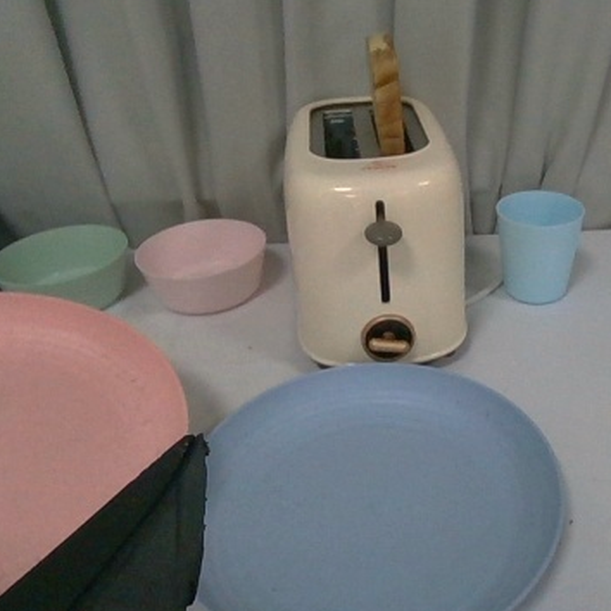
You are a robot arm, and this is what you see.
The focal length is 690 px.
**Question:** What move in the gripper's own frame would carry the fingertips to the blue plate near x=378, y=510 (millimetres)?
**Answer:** Left 24 mm, then down 254 mm, then forward 213 mm.

